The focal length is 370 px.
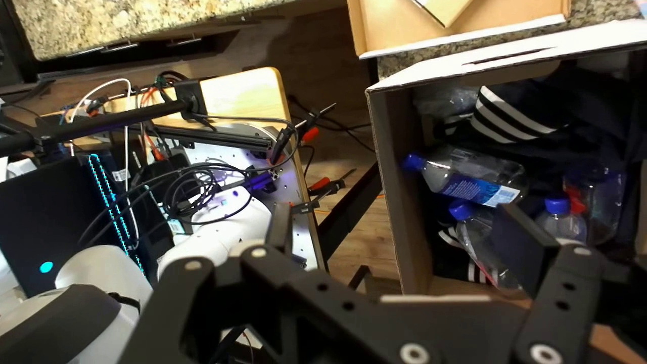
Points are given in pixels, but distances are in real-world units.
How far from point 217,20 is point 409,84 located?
0.639 metres

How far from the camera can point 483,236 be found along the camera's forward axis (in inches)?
22.22

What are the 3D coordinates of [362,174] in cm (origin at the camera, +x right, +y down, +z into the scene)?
(18.1, -4.2, 182.5)

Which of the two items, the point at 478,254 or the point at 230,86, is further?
the point at 230,86

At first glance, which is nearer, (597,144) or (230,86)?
(597,144)

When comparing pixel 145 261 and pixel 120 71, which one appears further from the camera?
pixel 120 71

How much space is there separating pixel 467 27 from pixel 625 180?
0.328 meters

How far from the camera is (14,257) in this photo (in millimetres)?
751

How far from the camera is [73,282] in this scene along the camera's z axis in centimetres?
56.0

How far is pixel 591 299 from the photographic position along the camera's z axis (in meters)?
0.088

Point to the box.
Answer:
(397, 202)

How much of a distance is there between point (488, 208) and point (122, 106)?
0.896m

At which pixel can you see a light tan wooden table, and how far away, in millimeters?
(247, 94), 772 millimeters

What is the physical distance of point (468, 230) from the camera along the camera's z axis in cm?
56.9

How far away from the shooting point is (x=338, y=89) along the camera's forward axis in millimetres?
1730

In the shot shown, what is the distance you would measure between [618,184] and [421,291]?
0.333m

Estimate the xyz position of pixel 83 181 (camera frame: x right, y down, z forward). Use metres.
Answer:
(-0.581, -0.002, 0.889)

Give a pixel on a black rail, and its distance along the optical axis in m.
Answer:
(120,119), 0.693 m

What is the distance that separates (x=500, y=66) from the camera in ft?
1.262

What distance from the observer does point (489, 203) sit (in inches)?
21.38
